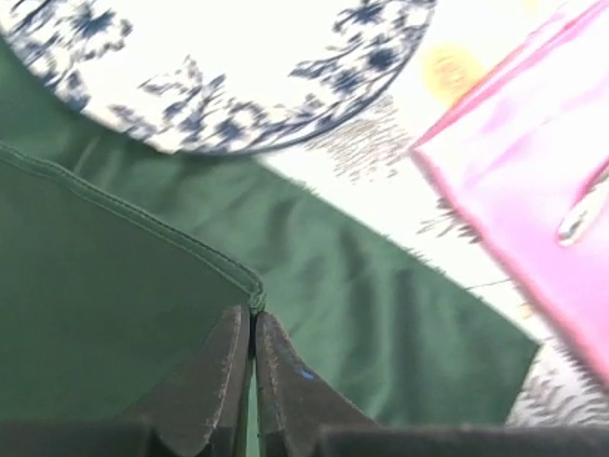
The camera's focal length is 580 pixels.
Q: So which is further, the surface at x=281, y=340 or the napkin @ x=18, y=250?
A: The more distant is the napkin @ x=18, y=250.
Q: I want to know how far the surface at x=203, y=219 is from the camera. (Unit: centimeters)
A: 27.2 centimeters or so.
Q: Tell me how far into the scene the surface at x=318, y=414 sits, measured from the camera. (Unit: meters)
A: It's roughly 0.081 meters from the lens.
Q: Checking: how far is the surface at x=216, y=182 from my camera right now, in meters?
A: Close to 0.275 meters.
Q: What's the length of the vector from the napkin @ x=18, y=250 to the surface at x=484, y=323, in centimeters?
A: Somewhere around 22.7 centimeters.
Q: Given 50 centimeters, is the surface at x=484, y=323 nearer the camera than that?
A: Yes
